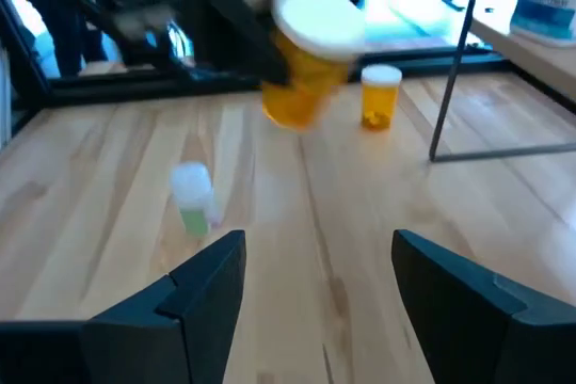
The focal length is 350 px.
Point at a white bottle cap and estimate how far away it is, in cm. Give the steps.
Position in the image: (380, 75)
Edge pixels: (362, 75), (401, 75)
Span in the image = 401 - 362 = 39 px
Physical span: about 4.4 cm
Depth = focal length * physical span / span in the image = 350 * 4.4 / 39 = 39.5 cm
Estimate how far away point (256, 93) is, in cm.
52.1
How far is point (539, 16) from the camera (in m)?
0.216
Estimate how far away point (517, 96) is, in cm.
47.2
